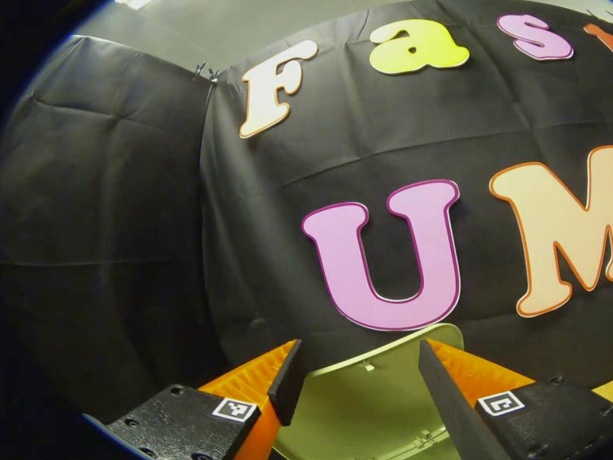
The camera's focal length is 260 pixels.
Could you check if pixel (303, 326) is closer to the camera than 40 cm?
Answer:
No
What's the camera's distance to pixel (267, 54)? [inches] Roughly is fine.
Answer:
24 in
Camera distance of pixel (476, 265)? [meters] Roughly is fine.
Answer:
0.34 m
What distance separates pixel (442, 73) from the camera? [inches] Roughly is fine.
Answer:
14 in
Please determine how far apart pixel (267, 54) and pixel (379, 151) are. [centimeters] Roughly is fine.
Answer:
56 cm
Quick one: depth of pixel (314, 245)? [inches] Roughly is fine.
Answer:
19 in
